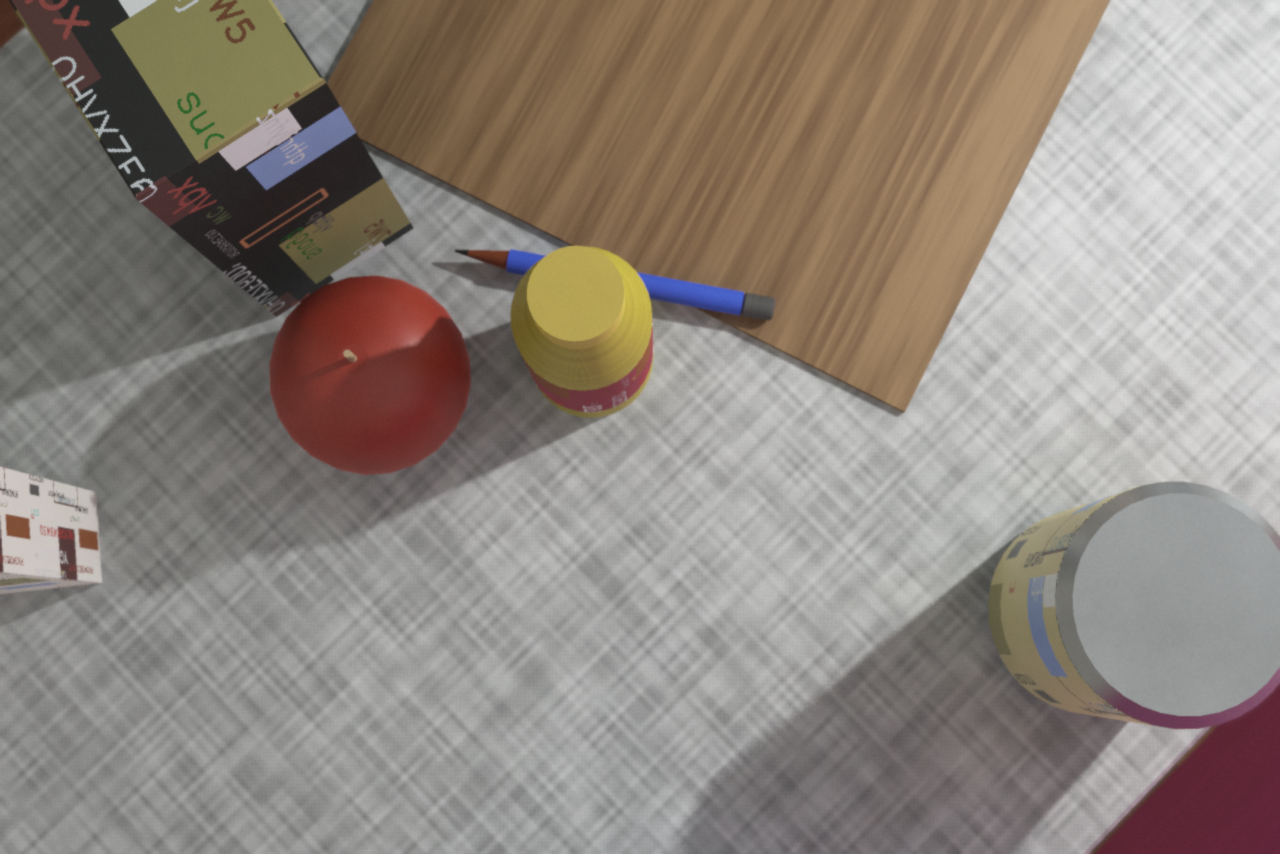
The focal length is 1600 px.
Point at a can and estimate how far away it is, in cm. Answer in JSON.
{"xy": [1144, 607], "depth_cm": 47.6}
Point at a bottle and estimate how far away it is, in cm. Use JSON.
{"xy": [584, 330], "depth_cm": 49.0}
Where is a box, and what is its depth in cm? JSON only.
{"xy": [224, 135], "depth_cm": 44.4}
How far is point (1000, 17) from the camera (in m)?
0.61
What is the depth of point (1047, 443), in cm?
59.3
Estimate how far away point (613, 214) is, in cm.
60.4
